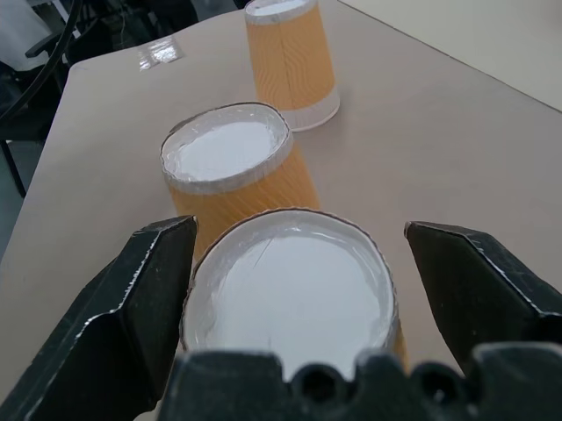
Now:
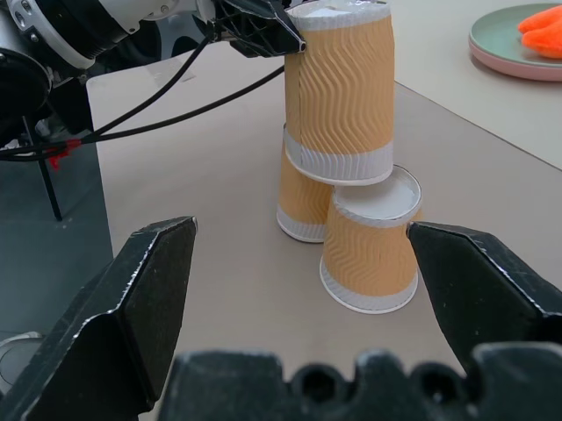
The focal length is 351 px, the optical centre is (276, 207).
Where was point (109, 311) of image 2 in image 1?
on the gripper
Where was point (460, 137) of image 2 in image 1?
[539, 135]
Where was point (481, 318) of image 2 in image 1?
on the gripper
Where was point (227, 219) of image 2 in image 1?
hidden
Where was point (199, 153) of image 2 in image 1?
[146, 159]
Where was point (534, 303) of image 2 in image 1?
on the gripper
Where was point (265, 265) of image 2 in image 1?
hidden
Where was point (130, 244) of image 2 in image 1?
on the gripper
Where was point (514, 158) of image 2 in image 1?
out of view
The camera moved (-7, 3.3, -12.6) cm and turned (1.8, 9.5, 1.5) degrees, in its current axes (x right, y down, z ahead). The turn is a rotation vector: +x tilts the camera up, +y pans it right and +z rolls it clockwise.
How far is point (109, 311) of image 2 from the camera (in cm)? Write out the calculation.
In image 1: it moves with the camera, so can't triangulate
Depth by eye ≈ 5.6 cm
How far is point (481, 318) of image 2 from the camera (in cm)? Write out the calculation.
In image 1: it moves with the camera, so can't triangulate
Depth by eye ≈ 6.9 cm
